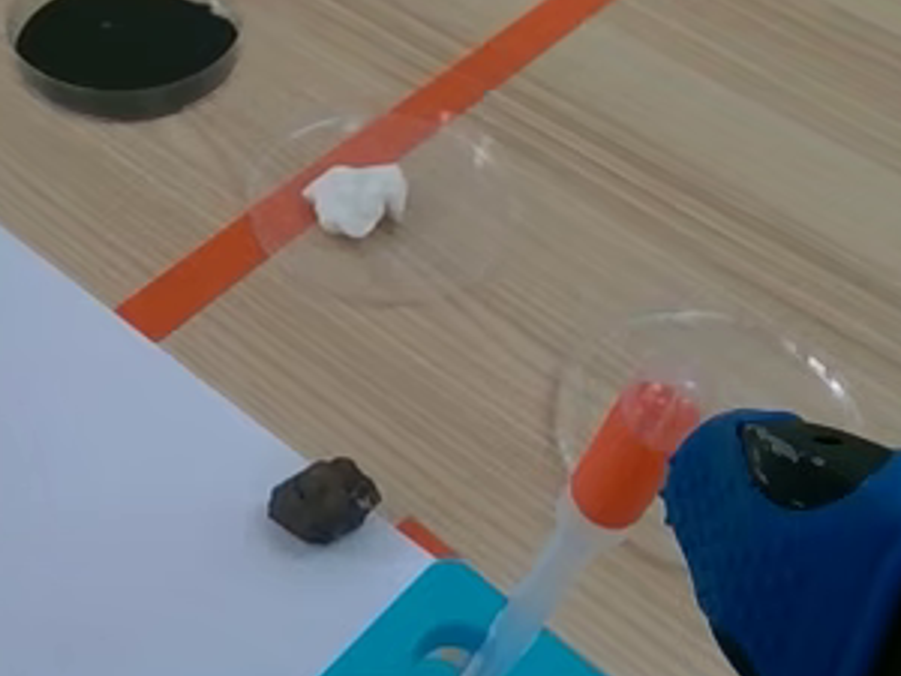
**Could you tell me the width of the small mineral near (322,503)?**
26 millimetres.

